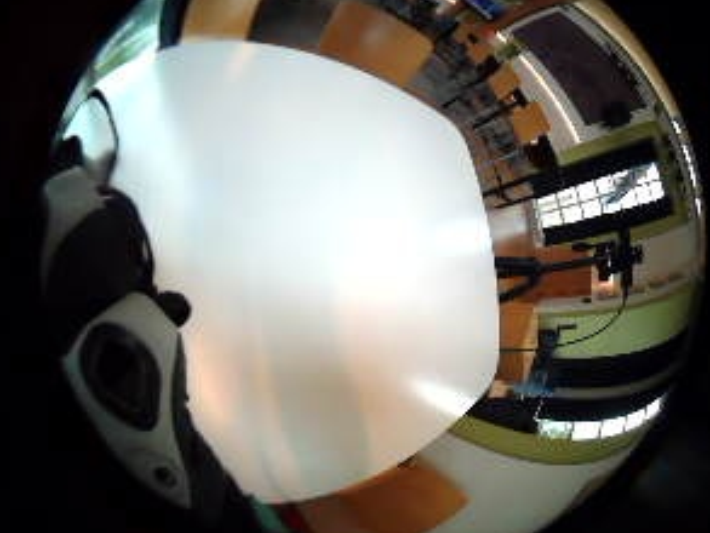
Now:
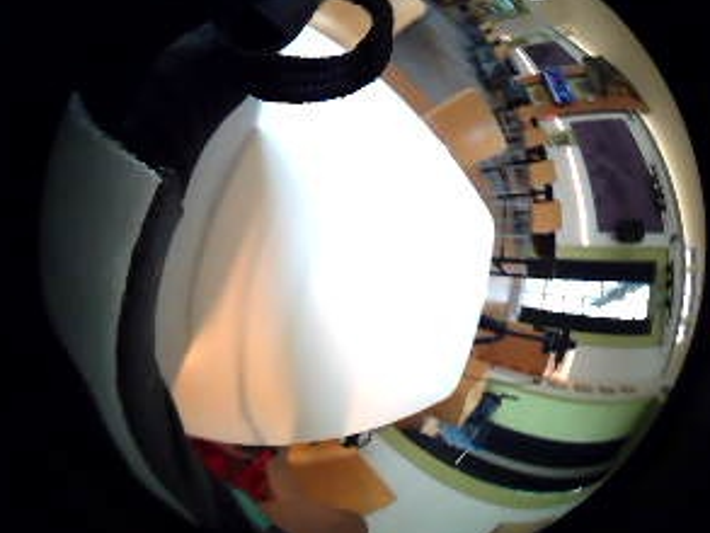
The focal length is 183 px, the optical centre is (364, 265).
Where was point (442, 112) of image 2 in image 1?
[331, 36]
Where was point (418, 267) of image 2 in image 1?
[282, 205]
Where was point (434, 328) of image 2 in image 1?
[396, 311]
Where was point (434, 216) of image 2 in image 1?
[305, 114]
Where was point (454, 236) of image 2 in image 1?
[374, 135]
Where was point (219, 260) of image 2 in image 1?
out of view
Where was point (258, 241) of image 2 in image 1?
out of view
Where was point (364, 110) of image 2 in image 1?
out of view
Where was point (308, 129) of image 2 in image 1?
out of view
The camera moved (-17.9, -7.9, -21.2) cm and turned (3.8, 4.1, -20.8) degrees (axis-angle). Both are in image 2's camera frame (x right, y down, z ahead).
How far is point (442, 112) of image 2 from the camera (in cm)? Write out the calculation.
Same point in image 1: (331, 36)
Lens distortion: too large to triangulate
Estimated depth ≈ 52.7 cm
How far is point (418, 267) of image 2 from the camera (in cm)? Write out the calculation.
Same point in image 1: (282, 205)
Lens distortion: small
Corrected for the turn = (282, 205) rotated by (-3.8, -4.1, 20.8) degrees = (293, 189)
Parallax in x = 293 - 418 = -125 px
Pixels from centre = 293 - 364 = -71 px
Depth = (focal length · move right - pixels from centre · move ahead) / parallax = (183 · (-17.9) - (-71) · (-21.2)) / (-125) = (-3275.7 - 1505.2) / (-125) = -4780.9 / (-125) = 38.2 cm
